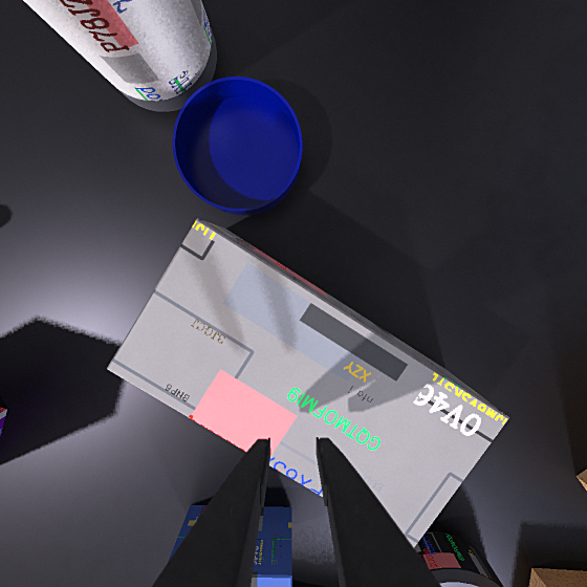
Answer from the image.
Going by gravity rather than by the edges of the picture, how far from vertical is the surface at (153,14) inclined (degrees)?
0°
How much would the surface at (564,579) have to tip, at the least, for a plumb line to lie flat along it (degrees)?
0°
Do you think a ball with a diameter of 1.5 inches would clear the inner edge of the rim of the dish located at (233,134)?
yes
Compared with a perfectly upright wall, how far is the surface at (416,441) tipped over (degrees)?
90°
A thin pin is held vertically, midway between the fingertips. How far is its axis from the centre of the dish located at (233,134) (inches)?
4.9 inches
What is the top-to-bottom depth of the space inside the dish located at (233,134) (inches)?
0.7 inches
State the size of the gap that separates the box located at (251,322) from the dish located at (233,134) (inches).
0.3 inches
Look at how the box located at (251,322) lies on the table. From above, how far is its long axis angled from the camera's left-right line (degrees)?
33°
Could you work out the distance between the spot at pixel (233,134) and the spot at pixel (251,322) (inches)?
4.3 inches
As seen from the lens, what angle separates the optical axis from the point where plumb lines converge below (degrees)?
7°
